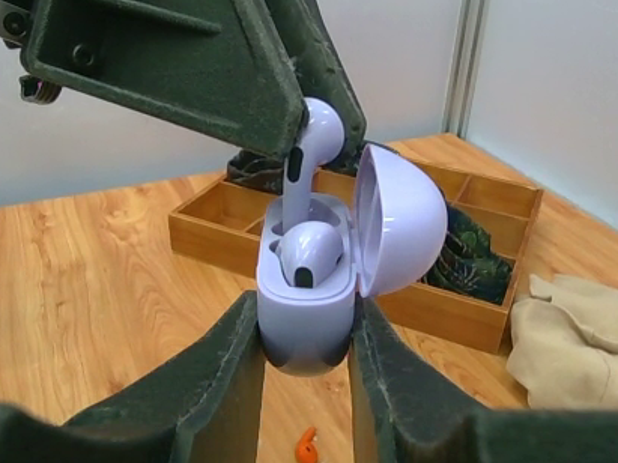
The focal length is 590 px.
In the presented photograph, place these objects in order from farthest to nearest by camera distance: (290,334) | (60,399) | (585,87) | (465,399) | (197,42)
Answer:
(585,87) → (60,399) → (197,42) → (290,334) → (465,399)

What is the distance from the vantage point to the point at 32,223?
677 millimetres

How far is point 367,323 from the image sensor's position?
0.118m

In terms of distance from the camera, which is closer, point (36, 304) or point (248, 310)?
point (248, 310)

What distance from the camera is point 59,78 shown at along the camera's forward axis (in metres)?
0.151

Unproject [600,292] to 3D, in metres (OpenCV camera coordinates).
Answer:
(0.274, 0.057, 0.536)

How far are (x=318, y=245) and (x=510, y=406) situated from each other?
0.402m

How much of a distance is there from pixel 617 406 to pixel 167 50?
41.7 cm

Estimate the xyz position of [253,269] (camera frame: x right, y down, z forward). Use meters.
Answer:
(-0.055, 0.038, 0.591)

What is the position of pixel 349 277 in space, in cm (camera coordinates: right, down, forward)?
(0.8, 0.9, 11.7)

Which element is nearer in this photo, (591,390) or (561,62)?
(591,390)

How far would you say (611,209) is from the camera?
0.735 m

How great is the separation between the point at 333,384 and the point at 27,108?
49.3 cm

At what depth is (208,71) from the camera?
13.7cm

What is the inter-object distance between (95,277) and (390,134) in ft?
1.747

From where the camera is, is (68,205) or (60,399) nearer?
(60,399)

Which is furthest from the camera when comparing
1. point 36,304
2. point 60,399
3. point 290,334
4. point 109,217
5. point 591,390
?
point 109,217

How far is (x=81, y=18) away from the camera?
0.155 m

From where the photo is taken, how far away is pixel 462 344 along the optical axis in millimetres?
519

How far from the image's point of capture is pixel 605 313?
1.622 ft

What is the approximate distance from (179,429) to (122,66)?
115 mm

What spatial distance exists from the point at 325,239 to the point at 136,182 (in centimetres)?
72.4

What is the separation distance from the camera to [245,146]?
5.13 inches
